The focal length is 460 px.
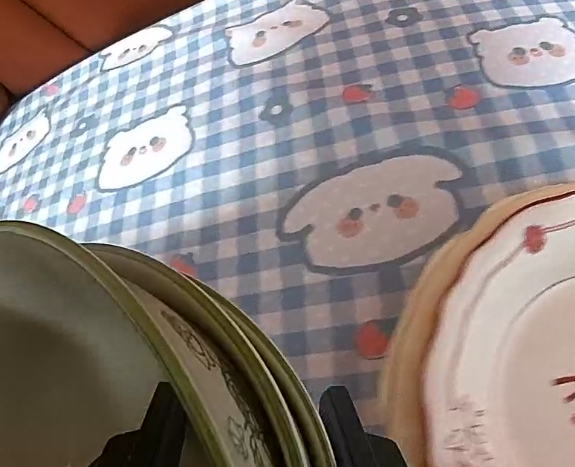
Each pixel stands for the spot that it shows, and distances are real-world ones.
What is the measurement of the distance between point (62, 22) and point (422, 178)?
45.1 cm

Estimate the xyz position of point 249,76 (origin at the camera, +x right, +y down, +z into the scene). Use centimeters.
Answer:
(-3.0, -13.4, 37.4)

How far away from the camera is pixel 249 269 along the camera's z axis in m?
0.29

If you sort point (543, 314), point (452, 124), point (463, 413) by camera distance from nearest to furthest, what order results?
point (463, 413)
point (543, 314)
point (452, 124)

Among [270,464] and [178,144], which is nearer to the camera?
[270,464]

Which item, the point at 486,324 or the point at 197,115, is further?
the point at 197,115

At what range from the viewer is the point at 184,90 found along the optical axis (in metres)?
0.40

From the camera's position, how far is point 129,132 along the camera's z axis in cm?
39.9

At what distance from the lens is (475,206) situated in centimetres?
25.3

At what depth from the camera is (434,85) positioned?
1.000 ft

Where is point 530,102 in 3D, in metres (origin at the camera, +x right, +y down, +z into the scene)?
(0.165, -0.092, 0.272)

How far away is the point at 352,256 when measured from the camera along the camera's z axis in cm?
26.6

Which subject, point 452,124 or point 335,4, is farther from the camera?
point 335,4

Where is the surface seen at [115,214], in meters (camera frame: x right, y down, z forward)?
(-0.139, -0.017, 0.354)

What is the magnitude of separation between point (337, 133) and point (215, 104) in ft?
0.39

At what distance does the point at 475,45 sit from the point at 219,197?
227mm

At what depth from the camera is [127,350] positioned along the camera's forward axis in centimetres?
12.4

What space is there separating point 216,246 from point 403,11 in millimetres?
255

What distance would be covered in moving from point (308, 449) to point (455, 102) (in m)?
0.27

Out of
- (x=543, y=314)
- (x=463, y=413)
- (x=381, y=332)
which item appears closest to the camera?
(x=463, y=413)

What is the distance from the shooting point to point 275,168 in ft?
1.04

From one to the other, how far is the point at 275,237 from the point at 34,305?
0.19 metres

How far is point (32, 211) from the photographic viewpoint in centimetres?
40.6
